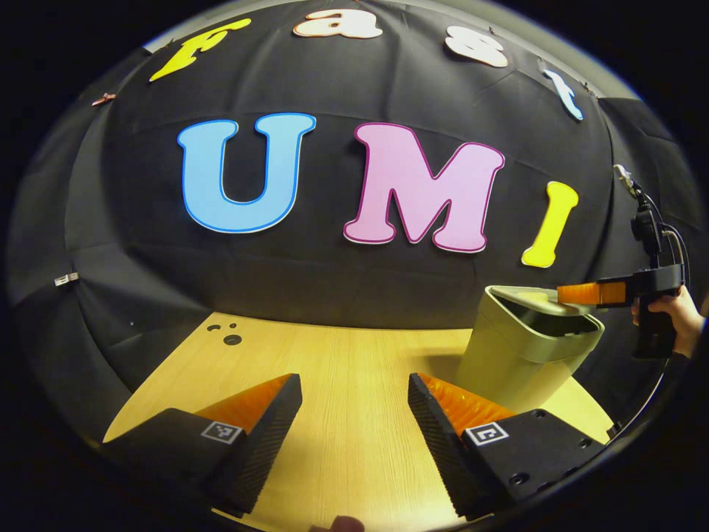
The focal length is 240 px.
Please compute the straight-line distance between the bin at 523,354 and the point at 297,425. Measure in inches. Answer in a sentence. Taking depth into account, the bin at 523,354 and the point at 297,425 are 15.5 in apart.
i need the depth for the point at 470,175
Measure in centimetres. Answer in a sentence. The point at 470,175 is at a depth of 46.2 cm.
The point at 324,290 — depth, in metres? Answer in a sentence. The camera sees the point at 324,290 at a depth of 0.587 m.
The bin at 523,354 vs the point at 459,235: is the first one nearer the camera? yes
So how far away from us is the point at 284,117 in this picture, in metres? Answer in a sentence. Measured from the camera, the point at 284,117 is 0.390 m away.
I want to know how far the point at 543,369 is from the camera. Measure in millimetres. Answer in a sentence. Looking through the camera, the point at 543,369 is about 222 mm away.
